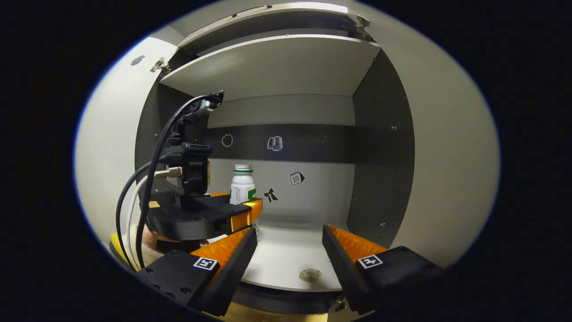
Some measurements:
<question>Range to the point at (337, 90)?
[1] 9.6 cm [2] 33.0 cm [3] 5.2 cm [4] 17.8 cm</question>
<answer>2</answer>
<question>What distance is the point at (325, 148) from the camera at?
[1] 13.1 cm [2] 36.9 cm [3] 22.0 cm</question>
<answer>2</answer>
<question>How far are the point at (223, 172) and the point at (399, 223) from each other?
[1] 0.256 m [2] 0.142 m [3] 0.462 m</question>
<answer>3</answer>
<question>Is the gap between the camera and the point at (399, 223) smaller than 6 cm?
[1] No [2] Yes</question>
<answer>1</answer>
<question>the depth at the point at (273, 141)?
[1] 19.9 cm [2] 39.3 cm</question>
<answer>2</answer>
